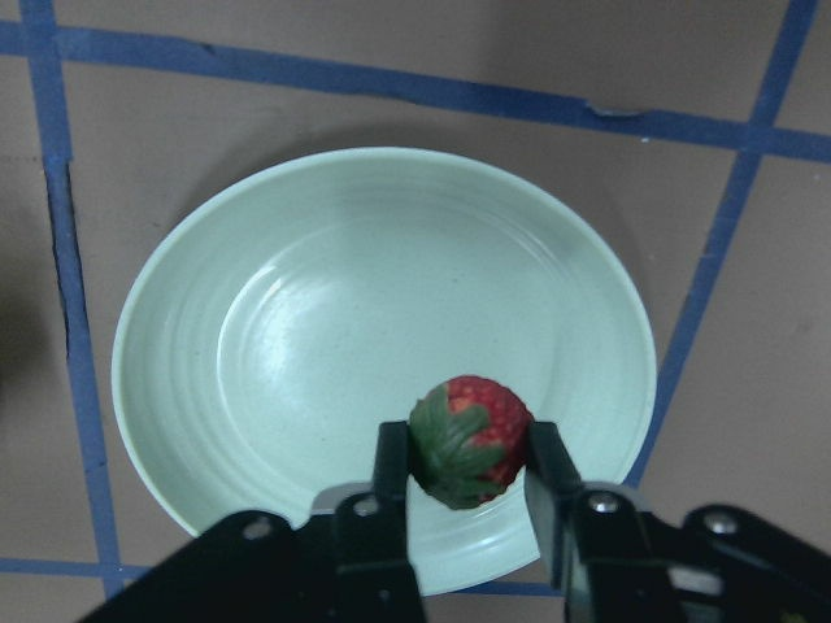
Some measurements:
Q: Figure out whether the plate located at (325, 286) lies left or right of the hand.
A: left
Q: Forward gap along the gripper's pointing direction between gripper tips and the plate? (Unit: millimetres) A rough figure will do. Just the number.
A: 67
Q: Which direction along the image's vertical axis must the gripper shift to point at the plate?
A: up
